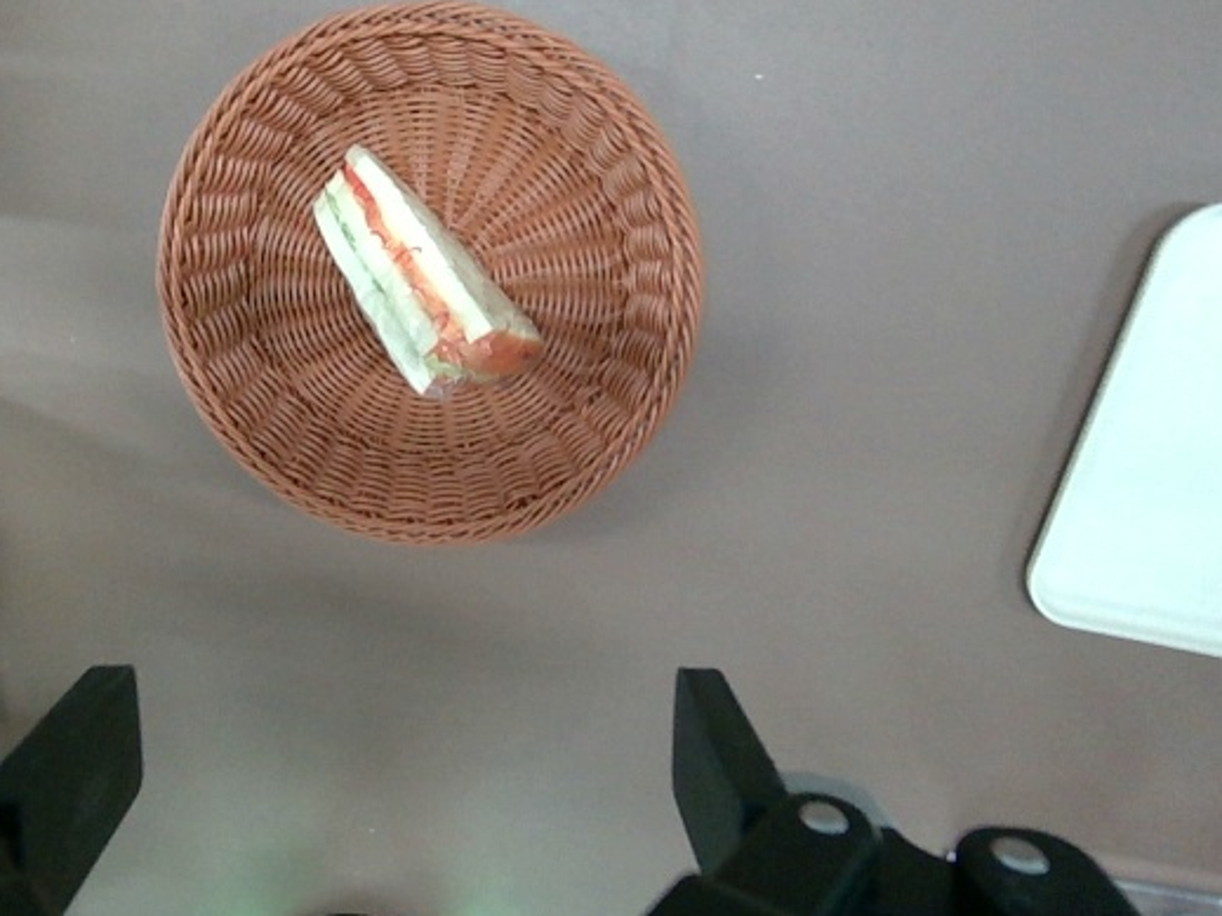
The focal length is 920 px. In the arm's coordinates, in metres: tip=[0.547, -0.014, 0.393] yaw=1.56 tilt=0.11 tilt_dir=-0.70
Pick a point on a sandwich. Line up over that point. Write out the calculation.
Sandwich: at (422, 276)
Going straight down, the gripper lands at: (491, 358)
Error right in the image ≈ -0.033 m
Error up in the image ≈ 0.037 m
Image right, in the arm's axes = (cos(yaw), sin(yaw)) = (cos(1.56), sin(1.56)) = (0.011, 1.000)
Image up, in the arm's axes = (-sin(yaw), cos(yaw)) = (-1.000, 0.011)
Move = error right × image right + error up × image up = -0.033 × (0.011, 1.000) + 0.037 × (-1.000, 0.011) = (-0.037, -0.033) m
Target = tip + move = (0.547, -0.014) + (-0.037, -0.033) = (0.510, -0.047) m
Length of the move = √((-0.037)² + (-0.033)²) = 0.050 m
Already lined up (within 0.02 m)? 0.050 ≥ 0.02, so no
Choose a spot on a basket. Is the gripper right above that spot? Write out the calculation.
Basket: at (606, 377)
Going straight down, the gripper lands at: (491, 358)
Error right in the image ≈ 0.061 m
Error up in the image ≈ -0.033 m
Image right, in the arm's axes = (cos(yaw), sin(yaw)) = (cos(1.56), sin(1.56)) = (0.011, 1.000)
Image up, in the arm's axes = (-sin(yaw), cos(yaw)) = (-1.000, 0.011)
Move = error right × image right + error up × image up = 0.061 × (0.011, 1.000) + (-0.033) × (-1.000, 0.011) = (0.034, 0.061) m
Target = tip + move = (0.547, -0.014) + (0.034, 0.061) = (0.581, 0.047) m
Length of the move = √(0.034² + 0.061²) = 0.070 m
Lined up (within 0.02 m)? 0.070 ≥ 0.02, so no
